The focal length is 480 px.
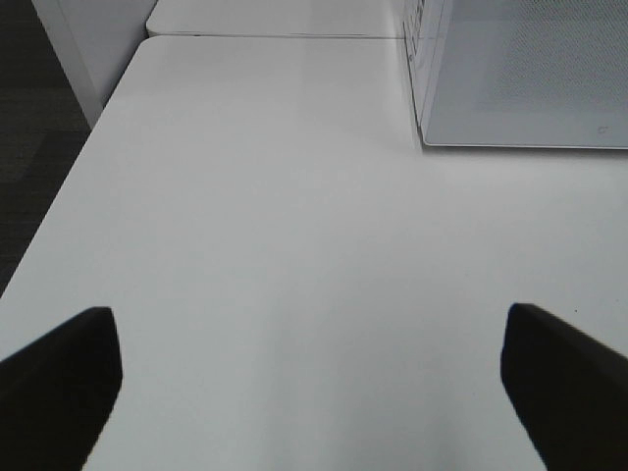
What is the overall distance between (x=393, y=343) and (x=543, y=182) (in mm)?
242

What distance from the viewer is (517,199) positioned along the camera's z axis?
1.559 feet

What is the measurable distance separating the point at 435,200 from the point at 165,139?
1.005 feet

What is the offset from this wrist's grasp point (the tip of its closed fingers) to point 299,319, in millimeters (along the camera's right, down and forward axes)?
(-10, 54, 274)

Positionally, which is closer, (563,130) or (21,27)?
(563,130)

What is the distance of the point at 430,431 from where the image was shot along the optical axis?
33.5 centimetres

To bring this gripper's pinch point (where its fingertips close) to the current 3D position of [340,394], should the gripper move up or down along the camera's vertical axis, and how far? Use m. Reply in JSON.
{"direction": "down", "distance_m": 0.099}

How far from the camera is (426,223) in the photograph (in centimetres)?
46.0

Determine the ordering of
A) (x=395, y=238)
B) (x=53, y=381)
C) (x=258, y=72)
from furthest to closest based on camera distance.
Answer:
(x=258, y=72)
(x=395, y=238)
(x=53, y=381)

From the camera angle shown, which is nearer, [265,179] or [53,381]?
[53,381]

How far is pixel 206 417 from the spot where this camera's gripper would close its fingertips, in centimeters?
26.0

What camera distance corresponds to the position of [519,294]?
1.335 feet

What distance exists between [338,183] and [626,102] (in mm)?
282

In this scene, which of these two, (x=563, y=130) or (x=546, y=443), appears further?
(x=563, y=130)

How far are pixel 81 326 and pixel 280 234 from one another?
35.2 cm

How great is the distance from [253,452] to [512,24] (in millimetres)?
388

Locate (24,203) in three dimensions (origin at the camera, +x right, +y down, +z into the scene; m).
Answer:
(-0.923, -0.034, 1.566)

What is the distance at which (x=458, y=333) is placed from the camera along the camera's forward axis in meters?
0.384

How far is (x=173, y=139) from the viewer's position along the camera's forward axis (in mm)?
552

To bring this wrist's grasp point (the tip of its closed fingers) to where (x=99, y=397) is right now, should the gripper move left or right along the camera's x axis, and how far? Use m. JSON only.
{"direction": "left", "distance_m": 0.048}

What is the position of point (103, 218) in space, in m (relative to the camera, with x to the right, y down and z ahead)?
(-0.203, 0.004, 0.474)

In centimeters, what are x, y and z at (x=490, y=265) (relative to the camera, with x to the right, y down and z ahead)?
(15.6, 4.5, 42.7)

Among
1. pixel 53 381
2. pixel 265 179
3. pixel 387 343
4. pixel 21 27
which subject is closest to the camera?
pixel 53 381

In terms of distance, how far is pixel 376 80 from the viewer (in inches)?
24.30

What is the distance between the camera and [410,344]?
0.378 metres

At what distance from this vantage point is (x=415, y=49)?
55.9cm

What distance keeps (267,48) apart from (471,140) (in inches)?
12.81
